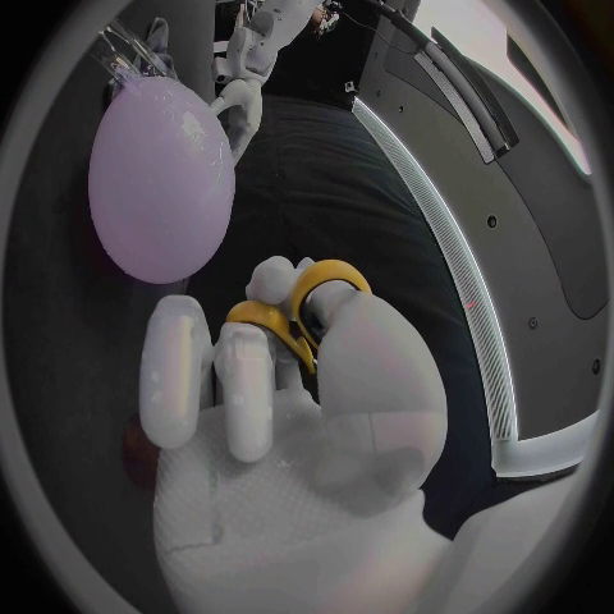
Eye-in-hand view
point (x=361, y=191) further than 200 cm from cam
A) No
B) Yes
A)
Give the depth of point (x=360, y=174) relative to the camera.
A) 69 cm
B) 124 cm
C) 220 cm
B)
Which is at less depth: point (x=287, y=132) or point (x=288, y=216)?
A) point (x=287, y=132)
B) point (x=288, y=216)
B)
